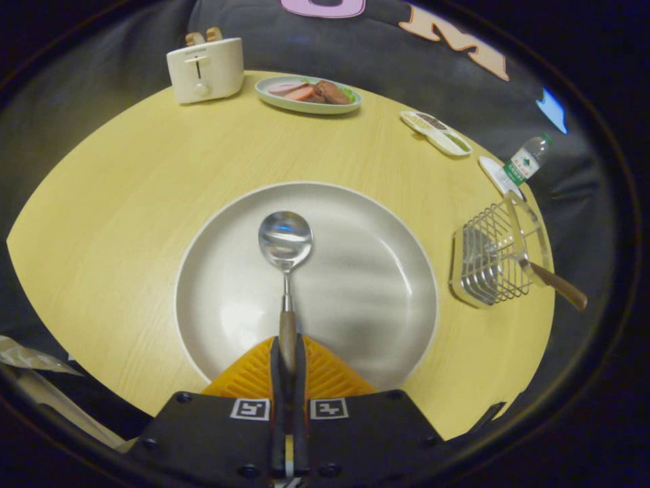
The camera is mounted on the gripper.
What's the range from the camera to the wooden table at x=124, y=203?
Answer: About 18.6 cm.
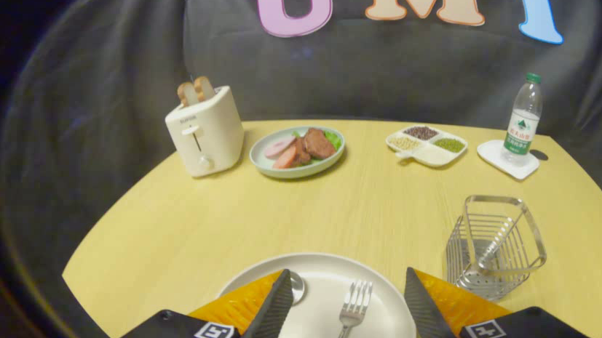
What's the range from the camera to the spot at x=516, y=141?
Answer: About 32.7 cm.
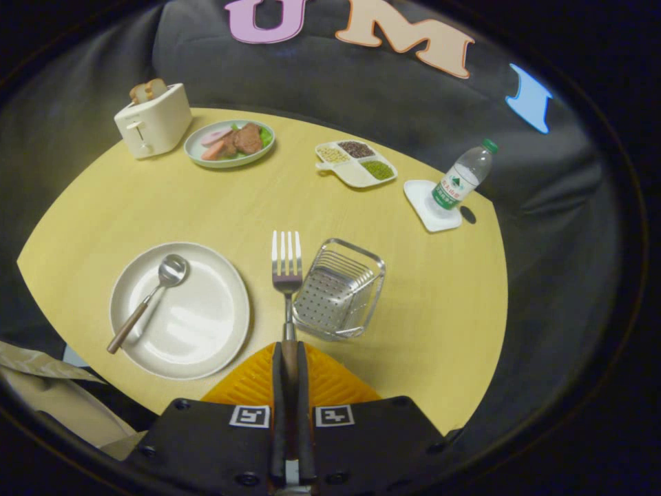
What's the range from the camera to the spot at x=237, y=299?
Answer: About 27.5 cm.
